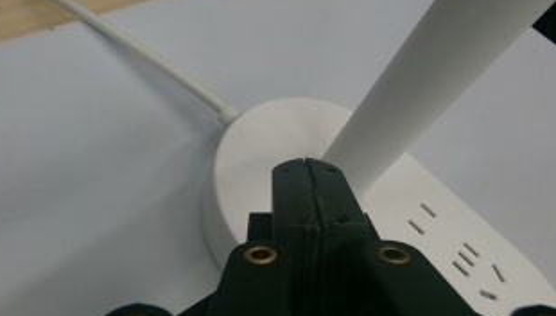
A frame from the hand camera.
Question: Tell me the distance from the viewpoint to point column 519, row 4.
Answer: 8.5 cm.

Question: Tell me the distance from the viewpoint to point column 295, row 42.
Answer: 26.2 cm.

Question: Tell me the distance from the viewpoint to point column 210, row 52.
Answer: 23.0 cm.

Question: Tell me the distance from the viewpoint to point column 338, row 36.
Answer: 28.0 cm.

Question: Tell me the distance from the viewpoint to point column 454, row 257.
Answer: 16.3 cm.

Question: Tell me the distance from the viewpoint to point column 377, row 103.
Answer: 12.0 cm.

